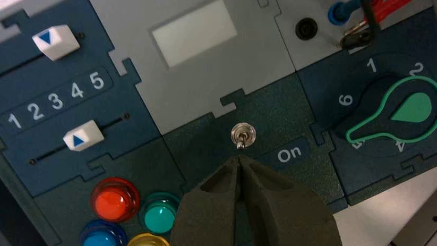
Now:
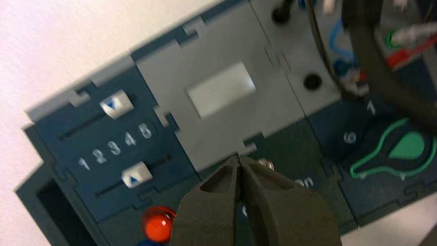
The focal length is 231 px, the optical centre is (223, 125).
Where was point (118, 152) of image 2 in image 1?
[59, 105]
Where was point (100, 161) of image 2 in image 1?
[35, 117]
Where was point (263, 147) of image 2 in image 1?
[244, 109]
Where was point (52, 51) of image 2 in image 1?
out of view
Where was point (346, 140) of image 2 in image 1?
[342, 101]
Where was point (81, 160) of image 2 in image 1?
[11, 116]
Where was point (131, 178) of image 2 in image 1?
[74, 138]
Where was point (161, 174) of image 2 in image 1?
[115, 135]
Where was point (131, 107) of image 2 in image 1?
[76, 45]
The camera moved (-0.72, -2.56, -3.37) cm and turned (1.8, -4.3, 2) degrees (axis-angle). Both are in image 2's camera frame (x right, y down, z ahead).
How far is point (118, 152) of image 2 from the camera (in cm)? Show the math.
Same point in image 1: (59, 105)
Lens distortion: small
Without the rotation = (59, 105) rotated by (-1.8, 4.3, -2) degrees = (84, 118)
Parallax in x = 84 - 118 = -34 px
Pixels from centre = 84 - 223 = -139 px
Depth = (focal length * move right - pixels from centre * move ahead) / parallax = (231 * (-0.72) - (-139) * (-3.37)) / (-34) = (-166.32 - 468.43) / (-34) = -634.75 / (-34) = 18.7 cm
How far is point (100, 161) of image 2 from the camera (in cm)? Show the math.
Same point in image 1: (35, 117)
Lens distortion: small
Without the rotation = (35, 117) rotated by (-1.8, 4.3, -2) degrees = (62, 130)
Parallax in x = 62 - 100 = -38 px
Pixels from centre = 62 - 223 = -161 px
Depth = (focal length * move right - pixels from centre * move ahead) / parallax = (231 * (-0.72) - (-161) * (-3.37)) / (-38) = (-166.32 - 542.57) / (-38) = -708.89 / (-38) = 18.7 cm
